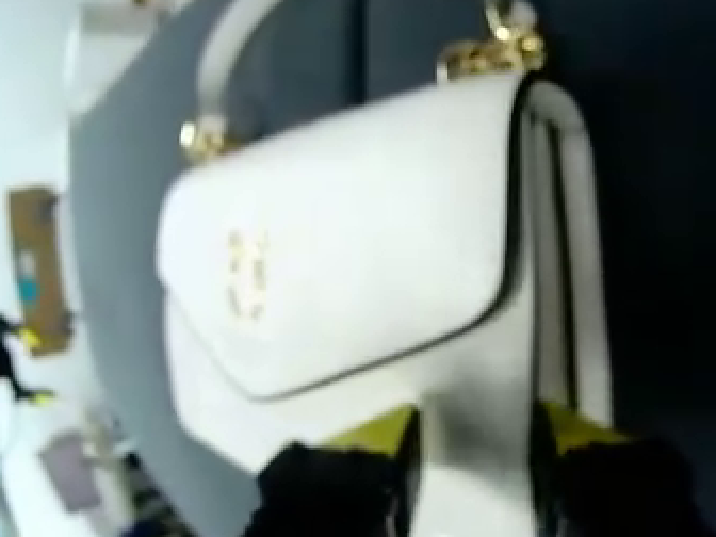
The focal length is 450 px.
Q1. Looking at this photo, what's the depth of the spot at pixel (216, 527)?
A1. 19.5 in.

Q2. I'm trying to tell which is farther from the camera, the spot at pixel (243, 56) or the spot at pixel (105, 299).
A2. The spot at pixel (105, 299).

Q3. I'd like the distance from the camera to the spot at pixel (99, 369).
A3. 41.4 in.

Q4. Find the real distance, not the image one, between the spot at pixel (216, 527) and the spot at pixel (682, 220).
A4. 23.4 in.

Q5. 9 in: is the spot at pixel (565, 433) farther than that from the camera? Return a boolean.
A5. False

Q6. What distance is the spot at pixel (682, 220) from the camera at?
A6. 3.8 in.

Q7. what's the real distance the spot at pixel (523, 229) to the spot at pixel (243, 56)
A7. 8.5 in.

